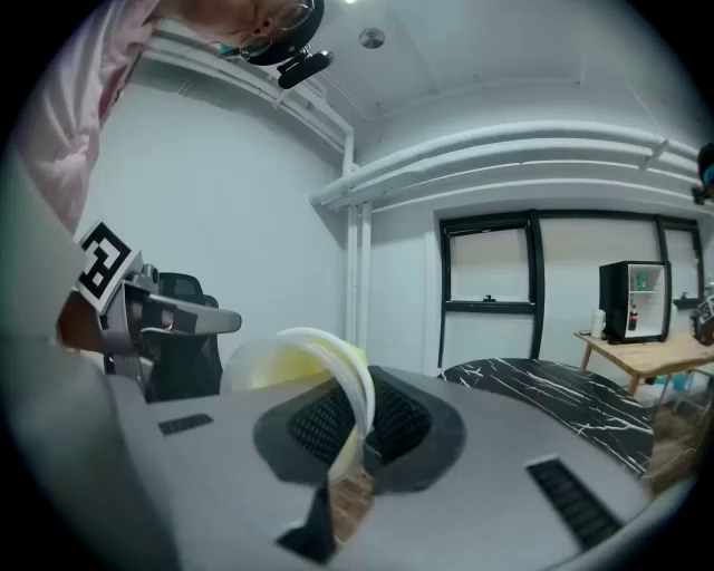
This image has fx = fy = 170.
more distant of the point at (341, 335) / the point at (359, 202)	the point at (341, 335)
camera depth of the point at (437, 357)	1.55m
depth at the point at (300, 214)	1.64m
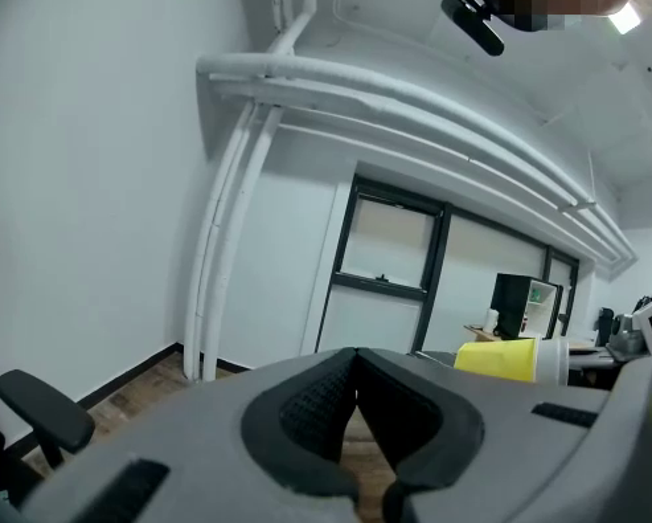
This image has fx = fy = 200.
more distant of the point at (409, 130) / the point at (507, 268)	the point at (507, 268)
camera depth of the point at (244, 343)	1.42m
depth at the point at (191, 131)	1.08m
